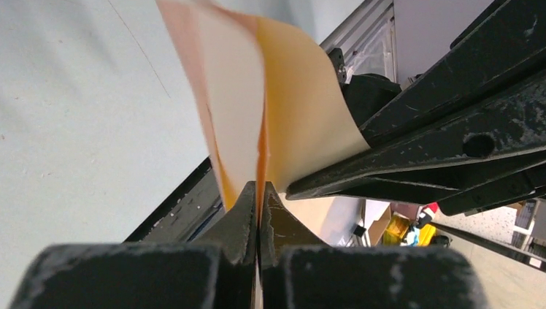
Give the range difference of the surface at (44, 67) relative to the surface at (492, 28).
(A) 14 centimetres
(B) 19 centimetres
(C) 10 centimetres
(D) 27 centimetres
(A) 14 centimetres
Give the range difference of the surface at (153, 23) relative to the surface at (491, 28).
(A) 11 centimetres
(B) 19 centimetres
(B) 19 centimetres
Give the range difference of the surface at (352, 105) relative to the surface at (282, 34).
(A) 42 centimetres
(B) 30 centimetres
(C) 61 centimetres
(B) 30 centimetres
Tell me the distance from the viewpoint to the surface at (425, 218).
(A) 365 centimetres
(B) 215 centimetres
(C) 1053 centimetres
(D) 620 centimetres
(A) 365 centimetres
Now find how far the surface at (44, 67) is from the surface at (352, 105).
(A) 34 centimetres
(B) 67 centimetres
(A) 34 centimetres
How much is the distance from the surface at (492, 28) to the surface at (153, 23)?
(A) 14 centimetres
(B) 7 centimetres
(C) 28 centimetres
(C) 28 centimetres
